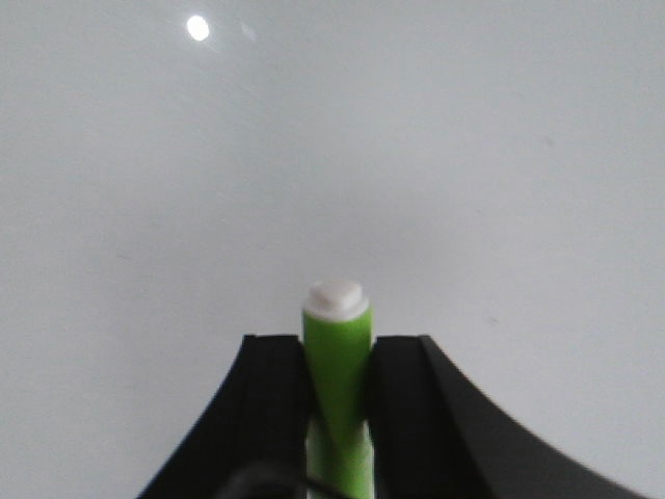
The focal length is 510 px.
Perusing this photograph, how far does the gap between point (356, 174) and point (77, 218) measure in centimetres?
13.3

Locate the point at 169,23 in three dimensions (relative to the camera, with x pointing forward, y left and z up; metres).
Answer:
(0.247, 0.076, 0.103)

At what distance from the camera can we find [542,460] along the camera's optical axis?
2.95 inches

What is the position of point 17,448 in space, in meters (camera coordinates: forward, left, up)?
(0.235, 0.143, -0.096)

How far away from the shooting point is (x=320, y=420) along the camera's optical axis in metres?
0.111

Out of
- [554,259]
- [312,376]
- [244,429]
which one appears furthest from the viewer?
[554,259]

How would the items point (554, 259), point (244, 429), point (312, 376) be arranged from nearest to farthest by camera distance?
point (244, 429), point (312, 376), point (554, 259)

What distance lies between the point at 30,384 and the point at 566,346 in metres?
0.244

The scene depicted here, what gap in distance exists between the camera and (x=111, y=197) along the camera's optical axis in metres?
0.243

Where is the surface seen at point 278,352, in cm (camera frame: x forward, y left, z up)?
(10.6, 1.0, -2.4)

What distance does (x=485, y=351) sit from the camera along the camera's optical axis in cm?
23.1

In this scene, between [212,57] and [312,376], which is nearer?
[312,376]

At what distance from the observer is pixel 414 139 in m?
0.240

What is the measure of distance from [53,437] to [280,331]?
113 millimetres

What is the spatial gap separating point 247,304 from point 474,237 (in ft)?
0.357

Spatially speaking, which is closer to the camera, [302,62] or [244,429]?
[244,429]

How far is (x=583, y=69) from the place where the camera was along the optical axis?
23.9cm

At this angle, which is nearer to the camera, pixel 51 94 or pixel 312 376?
pixel 312 376

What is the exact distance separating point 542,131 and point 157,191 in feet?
0.597

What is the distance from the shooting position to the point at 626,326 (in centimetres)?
22.9

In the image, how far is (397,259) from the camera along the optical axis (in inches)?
9.30

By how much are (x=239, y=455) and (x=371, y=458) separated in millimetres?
46

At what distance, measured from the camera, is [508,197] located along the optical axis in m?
0.236
